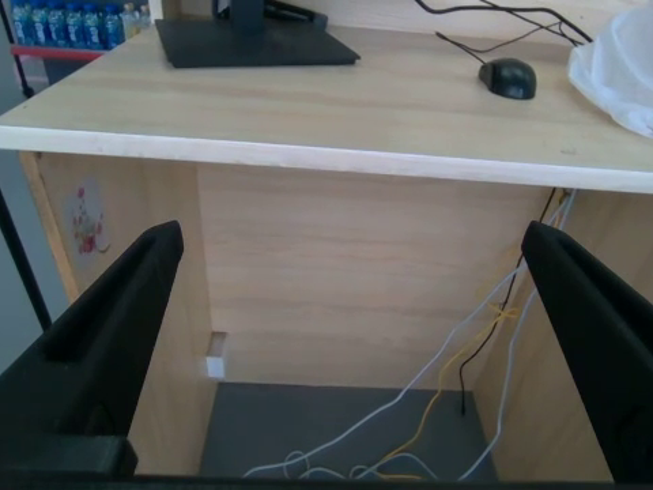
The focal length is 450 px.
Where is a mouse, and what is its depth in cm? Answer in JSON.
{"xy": [506, 74], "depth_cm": 48.6}
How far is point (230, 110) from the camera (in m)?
0.403
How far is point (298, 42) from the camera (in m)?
0.551
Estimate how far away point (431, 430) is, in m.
1.178
